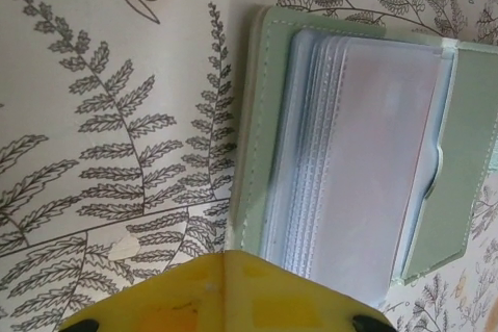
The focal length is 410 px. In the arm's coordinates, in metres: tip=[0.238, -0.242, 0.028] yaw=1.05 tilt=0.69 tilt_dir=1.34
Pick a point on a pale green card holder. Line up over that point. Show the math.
Pale green card holder: pixel (480, 71)
Going straight down, the gripper lands at: (192, 248)
Error right in the image ~ 0.137 m
Error up in the image ~ 0.032 m
Image right, in the arm's axes = (cos(yaw), sin(yaw)) = (cos(1.05), sin(1.05)) = (0.498, 0.867)
Image up, in the arm's axes = (-sin(yaw), cos(yaw)) = (-0.867, 0.498)
Move = error right * image right + error up * image up = 0.137 * (0.498, 0.867) + 0.032 * (-0.867, 0.498) = (0.040, 0.135) m
Target = tip + move = (0.238, -0.242) + (0.040, 0.135) = (0.278, -0.107) m
Length of the move = sqrt(0.040**2 + 0.135**2) = 0.141 m
Lined up to begin with (within 0.02 m)? 0.141 >= 0.02, so no
